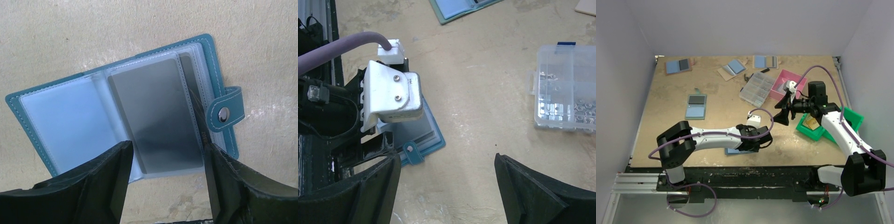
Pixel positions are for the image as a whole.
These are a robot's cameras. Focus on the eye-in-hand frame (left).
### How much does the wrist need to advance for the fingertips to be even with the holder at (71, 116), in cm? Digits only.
2.7

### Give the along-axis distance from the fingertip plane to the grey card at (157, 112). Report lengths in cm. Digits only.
2.7

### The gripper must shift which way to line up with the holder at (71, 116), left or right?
left

